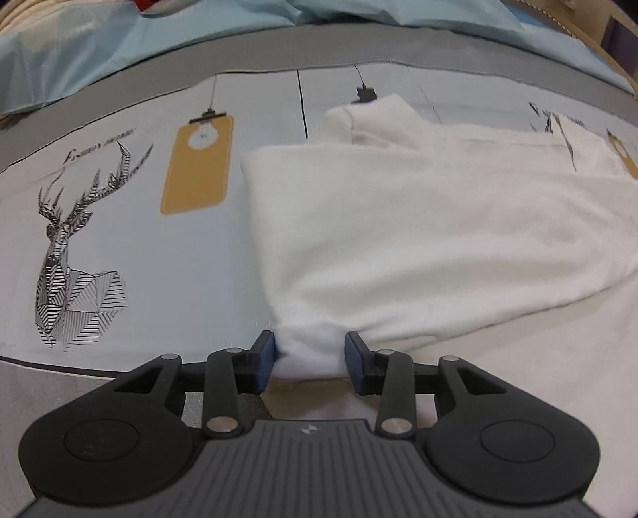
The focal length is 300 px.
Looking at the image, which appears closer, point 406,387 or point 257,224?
point 406,387

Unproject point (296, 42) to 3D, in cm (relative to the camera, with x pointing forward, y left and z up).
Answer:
(33.4, 2.3, 32.0)

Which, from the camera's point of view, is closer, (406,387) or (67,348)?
(406,387)

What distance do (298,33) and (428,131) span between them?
0.935 ft

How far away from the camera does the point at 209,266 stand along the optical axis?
0.202 m

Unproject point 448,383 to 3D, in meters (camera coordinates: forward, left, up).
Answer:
(0.077, -0.040, -0.035)

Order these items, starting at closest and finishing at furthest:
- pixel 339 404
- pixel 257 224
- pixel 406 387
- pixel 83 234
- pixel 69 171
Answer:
1. pixel 406 387
2. pixel 339 404
3. pixel 257 224
4. pixel 83 234
5. pixel 69 171

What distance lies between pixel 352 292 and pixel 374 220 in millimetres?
52

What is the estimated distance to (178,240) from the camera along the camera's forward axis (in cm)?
21.2

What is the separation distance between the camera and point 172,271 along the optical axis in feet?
0.664

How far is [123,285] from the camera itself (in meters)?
0.200

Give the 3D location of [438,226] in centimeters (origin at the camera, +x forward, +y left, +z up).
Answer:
(19.2, -8.7, 2.9)

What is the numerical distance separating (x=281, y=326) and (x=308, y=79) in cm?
28.1

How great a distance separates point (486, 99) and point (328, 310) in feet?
1.061

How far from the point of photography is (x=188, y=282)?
0.651ft

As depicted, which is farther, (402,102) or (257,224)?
(402,102)

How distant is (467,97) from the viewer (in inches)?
10.82

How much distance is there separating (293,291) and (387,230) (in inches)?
2.88

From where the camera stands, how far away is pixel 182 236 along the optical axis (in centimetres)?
21.4

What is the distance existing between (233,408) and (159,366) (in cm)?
3.6

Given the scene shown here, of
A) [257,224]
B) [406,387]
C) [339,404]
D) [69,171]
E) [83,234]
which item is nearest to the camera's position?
[406,387]

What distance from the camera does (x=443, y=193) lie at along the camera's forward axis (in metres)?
0.203

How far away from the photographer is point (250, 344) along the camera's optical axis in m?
0.180
